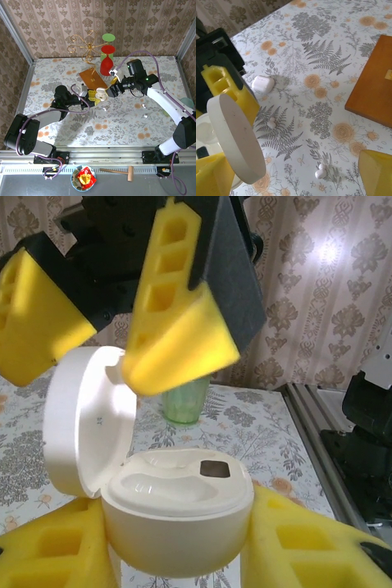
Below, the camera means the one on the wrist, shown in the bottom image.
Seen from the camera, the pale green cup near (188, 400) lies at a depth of 52.8 centimeters.
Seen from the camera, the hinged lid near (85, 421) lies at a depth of 7.4 centimeters.
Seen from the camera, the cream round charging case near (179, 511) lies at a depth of 6.6 centimeters.
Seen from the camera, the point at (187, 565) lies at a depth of 7.0 centimeters.
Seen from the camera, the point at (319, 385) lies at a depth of 77.0 centimeters.
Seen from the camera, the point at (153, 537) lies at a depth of 6.7 centimeters.
